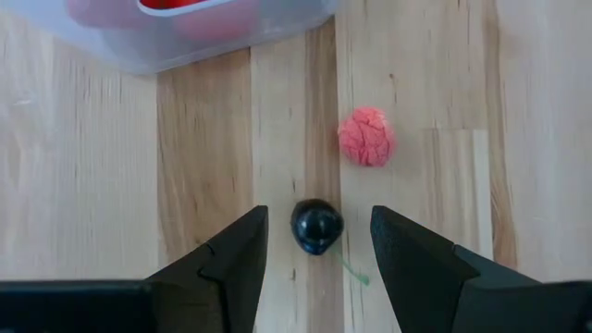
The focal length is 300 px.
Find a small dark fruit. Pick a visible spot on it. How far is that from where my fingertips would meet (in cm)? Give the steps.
Where the fingertips would meet: pixel (326, 221), depth ~ 11.0 cm
Small dark fruit: pixel (315, 227), depth ~ 13.2 cm
Ahead = object depth - fingertip depth = 13.2 - 11.0 = 2.2 cm
Right of the fingertips ~ -0.2 cm
Down from the fingertips ~ 0.6 cm
Distance = sqrt(ahead**2 + right**2 + down**2) = sqrt(2.2**2 + (-0.2)**2 + 0.6**2) = 2.3 cm
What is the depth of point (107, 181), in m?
0.132
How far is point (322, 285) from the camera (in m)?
0.146
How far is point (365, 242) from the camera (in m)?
0.149
